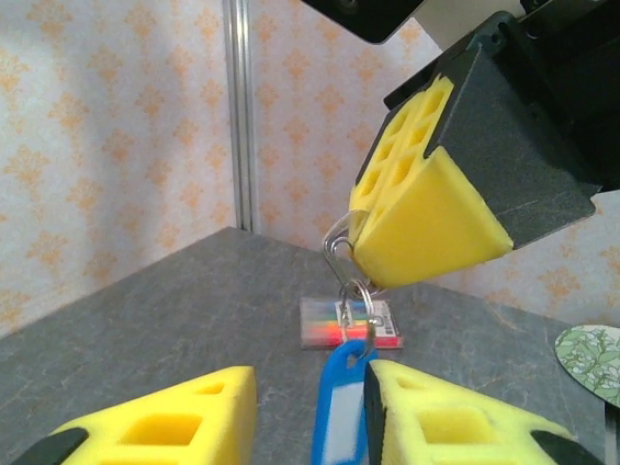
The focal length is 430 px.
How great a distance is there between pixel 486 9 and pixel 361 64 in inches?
24.41

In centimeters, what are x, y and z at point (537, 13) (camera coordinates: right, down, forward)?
(6.9, -6.6, 12.9)

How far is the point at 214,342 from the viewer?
0.585 meters

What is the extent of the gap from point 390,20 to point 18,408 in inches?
21.67

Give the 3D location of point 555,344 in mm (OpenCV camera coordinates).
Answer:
(333, 152, 588)

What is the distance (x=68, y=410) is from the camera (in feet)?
1.555

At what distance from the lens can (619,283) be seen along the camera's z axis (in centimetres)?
63.4

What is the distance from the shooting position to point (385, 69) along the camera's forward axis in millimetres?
714

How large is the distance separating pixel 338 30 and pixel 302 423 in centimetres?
61.8

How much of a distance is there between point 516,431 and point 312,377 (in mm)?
489

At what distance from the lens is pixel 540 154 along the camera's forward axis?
0.394 ft

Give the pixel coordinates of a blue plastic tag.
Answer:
(339, 422)

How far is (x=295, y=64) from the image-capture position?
31.43 inches

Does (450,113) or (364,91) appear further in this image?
(364,91)

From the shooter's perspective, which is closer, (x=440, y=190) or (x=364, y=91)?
(x=440, y=190)

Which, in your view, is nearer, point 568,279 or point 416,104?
point 416,104

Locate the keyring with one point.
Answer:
[350,259]

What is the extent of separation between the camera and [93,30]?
2.005 feet

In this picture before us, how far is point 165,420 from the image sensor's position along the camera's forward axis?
0.239ft
